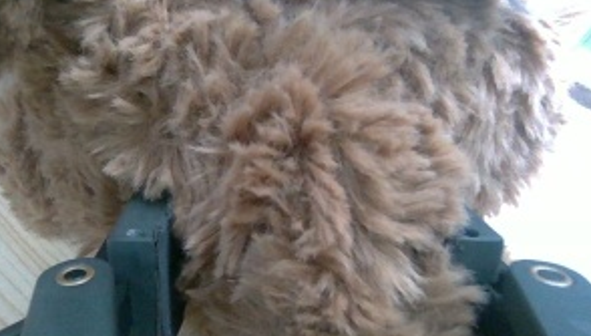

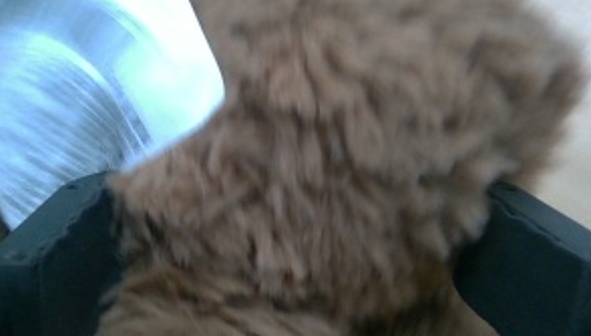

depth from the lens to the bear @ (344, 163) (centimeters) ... 8.5
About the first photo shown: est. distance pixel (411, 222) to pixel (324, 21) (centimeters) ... 3.7
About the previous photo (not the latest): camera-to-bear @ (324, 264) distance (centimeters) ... 6.5
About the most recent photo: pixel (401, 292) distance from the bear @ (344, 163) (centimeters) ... 3.0
